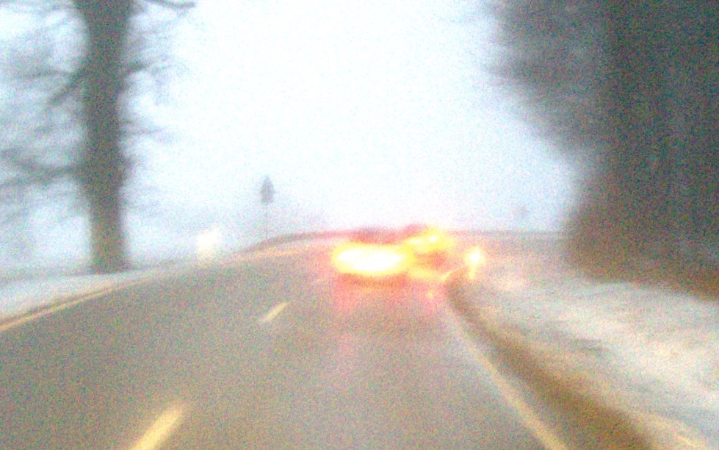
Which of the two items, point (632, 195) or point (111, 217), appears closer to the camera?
point (632, 195)

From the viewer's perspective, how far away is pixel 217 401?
10184 millimetres

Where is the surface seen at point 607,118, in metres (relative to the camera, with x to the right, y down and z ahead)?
(6.58, -2.71, 31.48)

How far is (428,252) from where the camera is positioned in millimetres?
44039

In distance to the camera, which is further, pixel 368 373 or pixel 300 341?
pixel 300 341

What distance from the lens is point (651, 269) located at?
26.8 meters

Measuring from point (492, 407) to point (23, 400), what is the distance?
397 centimetres

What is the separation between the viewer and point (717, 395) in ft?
42.9

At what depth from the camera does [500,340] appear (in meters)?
16.8

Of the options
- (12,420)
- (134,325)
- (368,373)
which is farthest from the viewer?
(134,325)

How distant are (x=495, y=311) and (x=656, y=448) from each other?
13701 millimetres

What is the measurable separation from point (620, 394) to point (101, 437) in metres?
5.27

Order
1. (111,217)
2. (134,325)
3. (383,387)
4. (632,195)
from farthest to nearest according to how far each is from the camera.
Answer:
(111,217) > (632,195) > (134,325) > (383,387)

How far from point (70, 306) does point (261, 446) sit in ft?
36.8

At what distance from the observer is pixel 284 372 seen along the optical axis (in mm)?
12416

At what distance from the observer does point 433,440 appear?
8675 millimetres

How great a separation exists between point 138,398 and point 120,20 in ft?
96.2

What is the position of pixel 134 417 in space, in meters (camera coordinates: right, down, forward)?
(-1.77, 1.44, 9.39)

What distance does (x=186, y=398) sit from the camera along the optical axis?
10.3 metres

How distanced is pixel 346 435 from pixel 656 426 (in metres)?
2.71

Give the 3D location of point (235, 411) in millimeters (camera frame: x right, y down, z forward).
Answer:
(-999, 1429, 9564)

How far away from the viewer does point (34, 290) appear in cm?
2072

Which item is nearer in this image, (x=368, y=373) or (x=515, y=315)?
(x=368, y=373)
